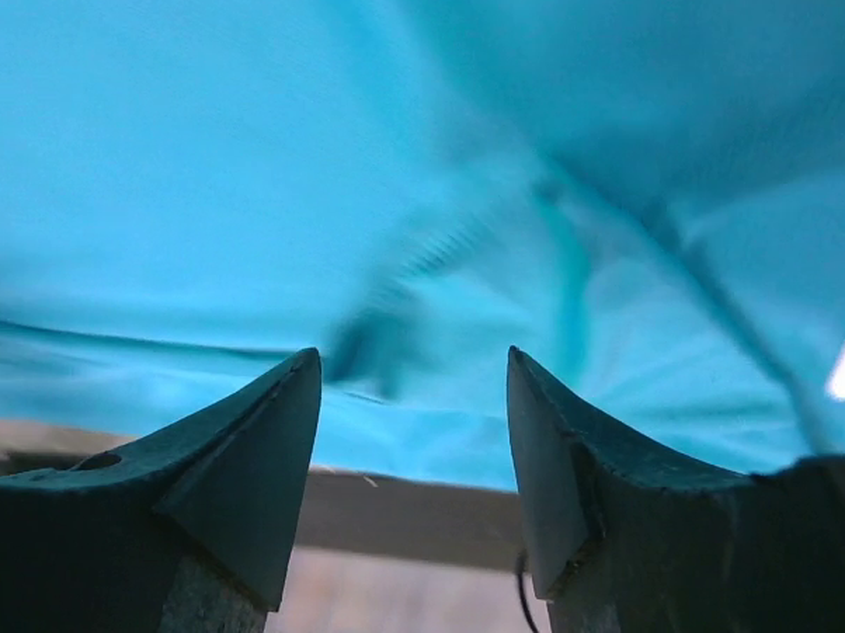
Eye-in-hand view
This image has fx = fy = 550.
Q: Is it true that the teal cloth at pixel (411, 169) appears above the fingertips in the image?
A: Yes.
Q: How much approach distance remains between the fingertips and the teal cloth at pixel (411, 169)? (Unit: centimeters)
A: Approximately 6.3cm.
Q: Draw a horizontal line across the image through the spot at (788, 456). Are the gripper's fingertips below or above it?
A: Above.
